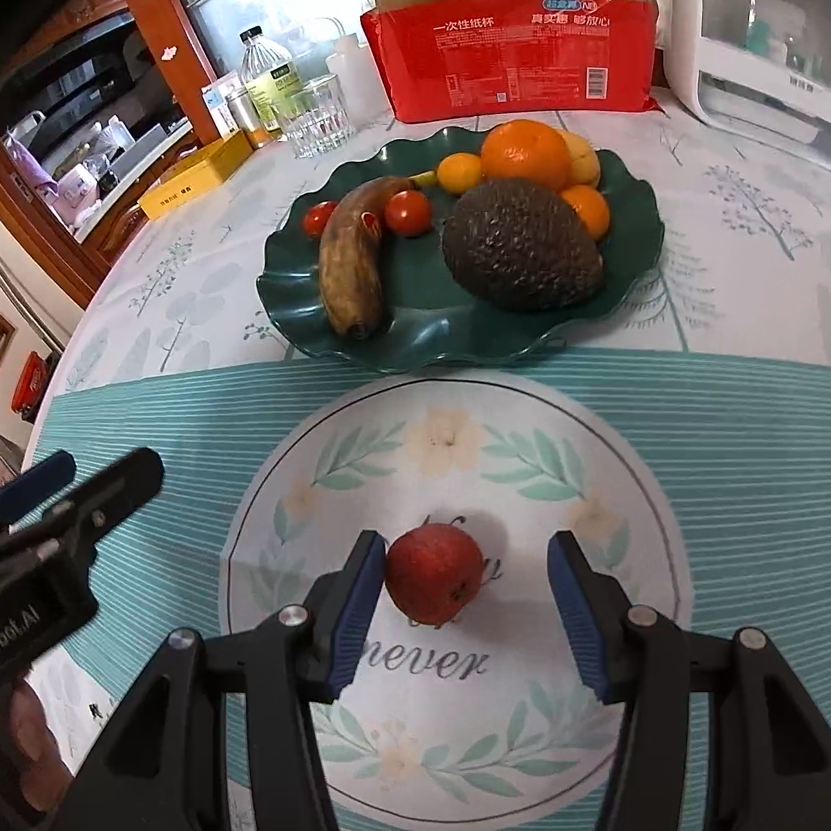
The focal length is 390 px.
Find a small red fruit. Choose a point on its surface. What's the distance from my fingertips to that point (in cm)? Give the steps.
Where the fingertips would meet: at (469, 545), depth ≈ 12.9 cm
Small red fruit: at (434, 582), depth ≈ 11.2 cm
Ahead = object depth - fingertip depth = 11.2 - 12.9 = -1.7 cm
Right of the fingertips ≈ -1.0 cm
Down from the fingertips ≈ 0.7 cm
Distance = √(ahead² + right² + down²) = √((-1.7)² + (-1.0)² + 0.7²) = 2.1 cm
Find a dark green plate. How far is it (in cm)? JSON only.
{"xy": [309, 296], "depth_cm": 19.8}
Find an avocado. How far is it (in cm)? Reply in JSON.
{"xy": [520, 247], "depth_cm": 13.9}
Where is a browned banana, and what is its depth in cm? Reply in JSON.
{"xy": [352, 270], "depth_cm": 17.2}
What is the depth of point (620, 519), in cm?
14.2
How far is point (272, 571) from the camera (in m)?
0.154
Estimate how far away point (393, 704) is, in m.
0.125
